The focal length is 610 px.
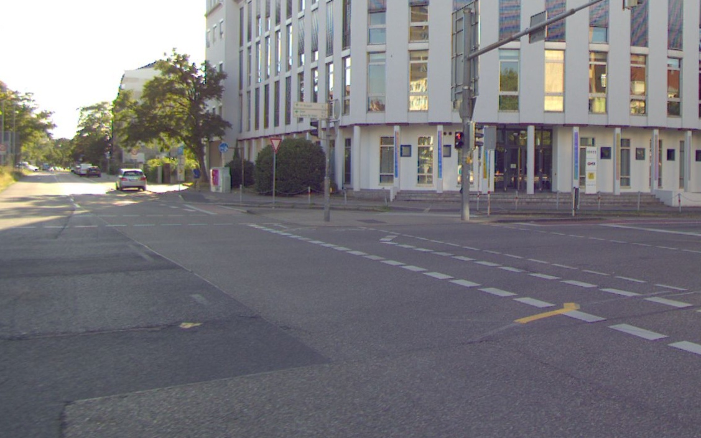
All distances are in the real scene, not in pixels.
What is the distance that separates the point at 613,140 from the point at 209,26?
1592 inches

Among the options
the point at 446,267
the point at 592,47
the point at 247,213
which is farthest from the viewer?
the point at 592,47

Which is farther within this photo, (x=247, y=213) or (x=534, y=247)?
(x=247, y=213)

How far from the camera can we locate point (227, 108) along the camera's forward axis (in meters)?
54.9

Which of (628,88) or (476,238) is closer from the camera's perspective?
(476,238)

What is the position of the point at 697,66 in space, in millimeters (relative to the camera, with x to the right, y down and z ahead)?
(20806, -8731, 33932)

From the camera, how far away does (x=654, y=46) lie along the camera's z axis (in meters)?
31.1

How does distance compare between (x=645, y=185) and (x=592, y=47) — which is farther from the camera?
(x=645, y=185)

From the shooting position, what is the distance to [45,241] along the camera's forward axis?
1235 centimetres

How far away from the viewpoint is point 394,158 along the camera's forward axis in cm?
3294

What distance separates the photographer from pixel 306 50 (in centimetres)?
3973

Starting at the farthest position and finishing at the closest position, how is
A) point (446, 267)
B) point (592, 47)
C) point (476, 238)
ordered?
point (592, 47) → point (476, 238) → point (446, 267)

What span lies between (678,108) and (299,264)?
98.6ft

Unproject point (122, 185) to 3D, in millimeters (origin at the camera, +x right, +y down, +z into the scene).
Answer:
(-16296, -2412, 46869)

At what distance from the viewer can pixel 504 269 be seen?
892 centimetres

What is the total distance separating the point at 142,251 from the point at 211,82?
43462 millimetres

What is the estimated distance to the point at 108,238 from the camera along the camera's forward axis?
13033mm

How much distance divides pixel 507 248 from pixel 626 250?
2.25m

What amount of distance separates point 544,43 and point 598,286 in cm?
2589

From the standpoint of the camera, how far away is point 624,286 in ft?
24.7

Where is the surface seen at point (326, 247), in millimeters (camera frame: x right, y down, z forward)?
(-413, 490, 11509)

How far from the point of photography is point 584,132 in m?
32.4

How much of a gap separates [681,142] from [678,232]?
2079 centimetres
